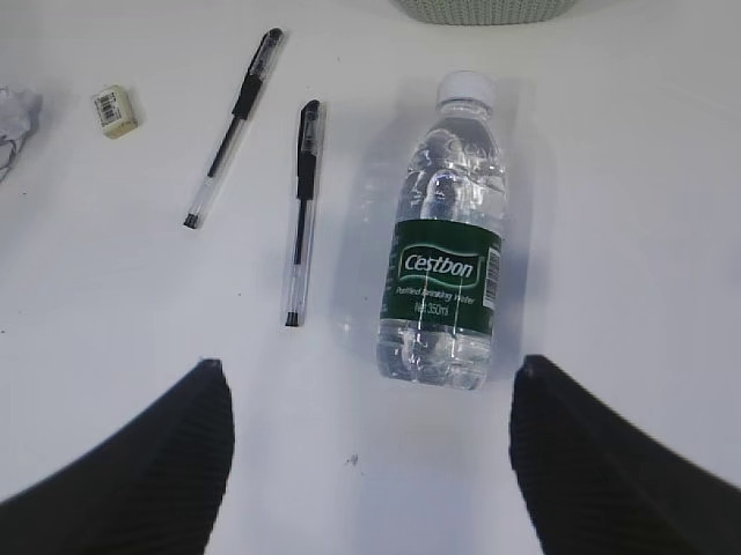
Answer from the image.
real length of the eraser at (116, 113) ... 3.5 cm
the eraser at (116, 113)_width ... 2.4 cm
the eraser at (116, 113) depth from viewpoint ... 39.8 cm
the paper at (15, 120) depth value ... 42.9 cm
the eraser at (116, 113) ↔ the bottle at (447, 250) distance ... 26.2 cm
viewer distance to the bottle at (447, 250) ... 28.6 cm
